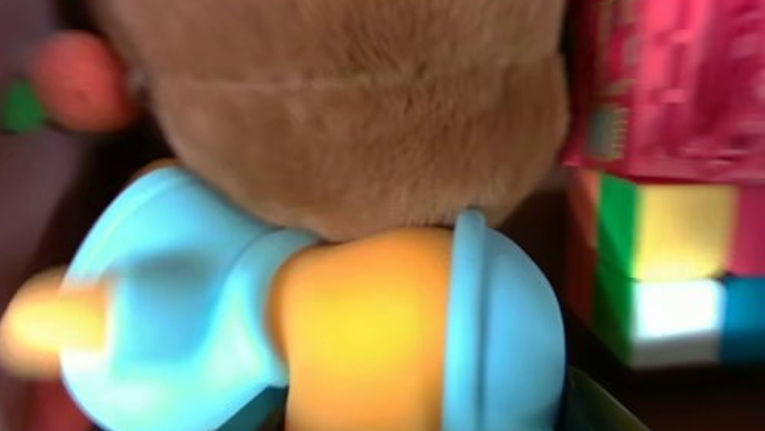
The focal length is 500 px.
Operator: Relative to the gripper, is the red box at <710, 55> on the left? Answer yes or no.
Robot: no
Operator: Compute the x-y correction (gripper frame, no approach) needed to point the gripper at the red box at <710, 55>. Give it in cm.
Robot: right: 5.5cm and up: 5.6cm
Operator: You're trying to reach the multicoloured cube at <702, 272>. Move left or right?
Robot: right
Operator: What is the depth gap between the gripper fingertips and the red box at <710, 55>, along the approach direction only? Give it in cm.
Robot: 3.2cm
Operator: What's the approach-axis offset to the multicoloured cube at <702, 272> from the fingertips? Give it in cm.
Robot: 3.4cm
